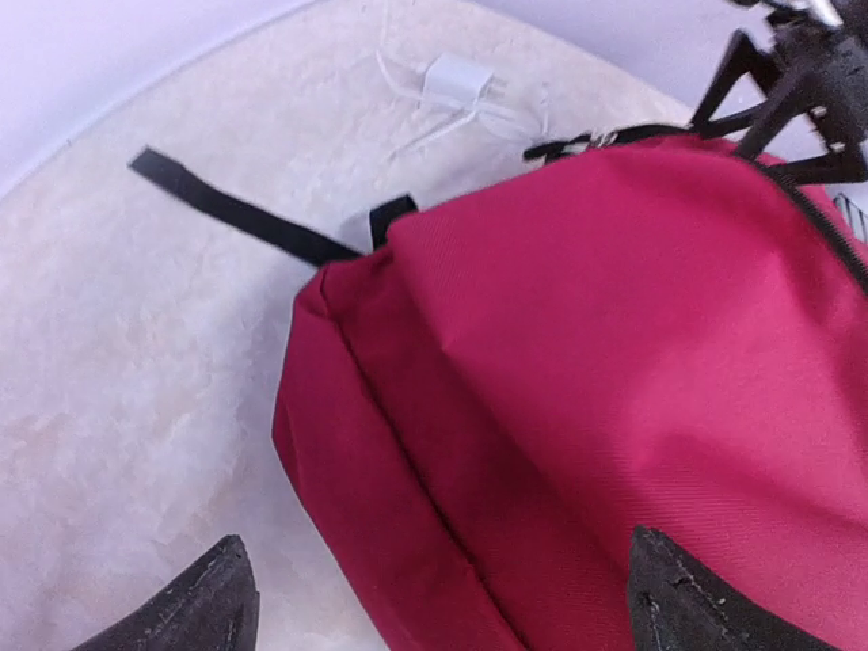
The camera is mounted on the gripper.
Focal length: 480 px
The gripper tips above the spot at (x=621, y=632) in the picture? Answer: Yes.
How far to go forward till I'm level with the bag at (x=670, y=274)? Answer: It's 3.1 in.
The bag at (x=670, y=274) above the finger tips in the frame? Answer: Yes.
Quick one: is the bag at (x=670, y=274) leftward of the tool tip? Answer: No.
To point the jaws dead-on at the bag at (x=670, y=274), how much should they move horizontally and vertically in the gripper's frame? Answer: The gripper should go 3.1 in to the right and 1.5 in up.
